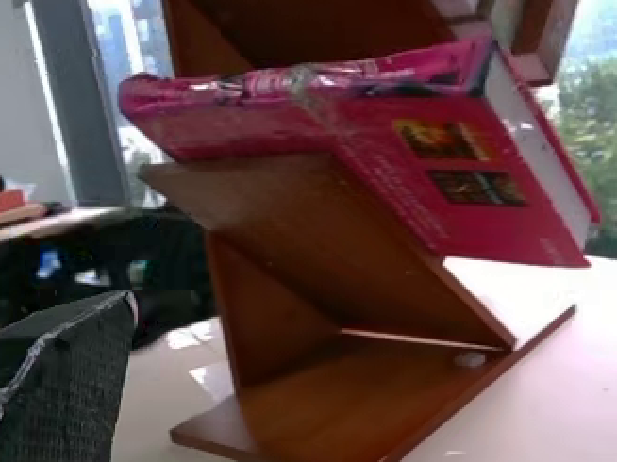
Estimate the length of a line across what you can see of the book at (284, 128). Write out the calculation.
Physical size: about 23.8 cm
Edges: (125, 114), (566, 155)
Size in the image = sqrt((566 - 125)^2 + (155 - 114)^2) = 443 px
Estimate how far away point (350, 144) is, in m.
0.36
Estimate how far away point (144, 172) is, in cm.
47.0
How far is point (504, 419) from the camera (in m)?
0.45
